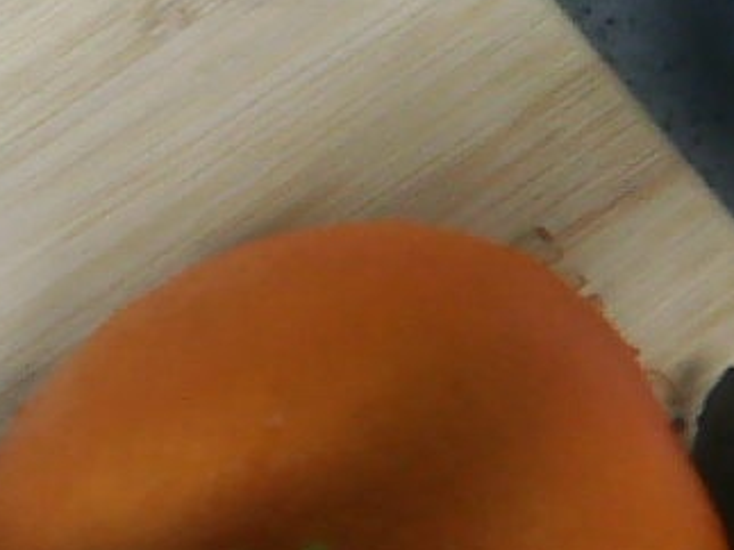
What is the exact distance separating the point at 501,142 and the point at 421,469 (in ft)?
0.265

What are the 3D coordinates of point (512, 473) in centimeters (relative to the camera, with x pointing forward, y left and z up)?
(8.2, -1.1, -1.5)

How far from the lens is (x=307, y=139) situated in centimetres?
15.5

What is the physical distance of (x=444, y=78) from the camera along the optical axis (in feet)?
0.511

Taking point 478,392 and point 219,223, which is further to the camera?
point 219,223

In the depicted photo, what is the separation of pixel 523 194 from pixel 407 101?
2.1 centimetres

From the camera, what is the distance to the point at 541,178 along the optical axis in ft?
0.499

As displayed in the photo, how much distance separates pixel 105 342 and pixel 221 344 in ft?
0.045

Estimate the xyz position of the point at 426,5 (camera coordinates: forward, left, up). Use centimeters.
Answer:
(15.8, -0.8, 3.8)

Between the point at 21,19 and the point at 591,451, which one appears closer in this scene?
the point at 591,451

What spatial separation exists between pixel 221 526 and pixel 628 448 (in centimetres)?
3.2

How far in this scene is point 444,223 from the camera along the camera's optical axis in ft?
0.495

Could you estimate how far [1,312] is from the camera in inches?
5.92

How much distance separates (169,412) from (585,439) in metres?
0.032

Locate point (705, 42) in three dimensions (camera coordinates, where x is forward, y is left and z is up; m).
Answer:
(0.162, -0.049, 0.034)

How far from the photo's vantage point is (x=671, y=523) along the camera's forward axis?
0.087 metres

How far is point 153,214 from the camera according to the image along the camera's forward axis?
0.502ft

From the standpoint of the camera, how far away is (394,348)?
8.6cm

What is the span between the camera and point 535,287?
0.097 metres

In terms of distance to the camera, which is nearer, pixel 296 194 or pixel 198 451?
pixel 198 451

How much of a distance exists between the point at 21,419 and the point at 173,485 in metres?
0.022
